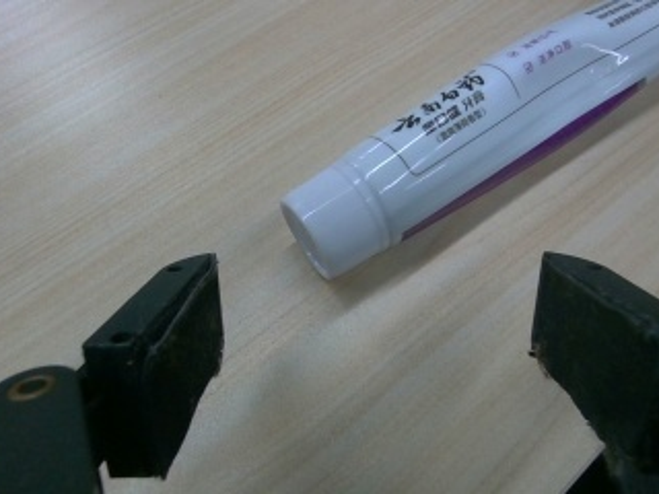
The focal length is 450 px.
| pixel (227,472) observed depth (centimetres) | 11.2 |
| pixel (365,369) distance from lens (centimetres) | 12.2 |
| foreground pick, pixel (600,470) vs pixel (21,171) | pixel (600,470) |
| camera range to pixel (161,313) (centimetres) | 7.3 |
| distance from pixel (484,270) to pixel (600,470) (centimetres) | 5.8 |
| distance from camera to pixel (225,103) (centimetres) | 17.1 |
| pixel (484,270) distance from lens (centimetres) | 13.3 |
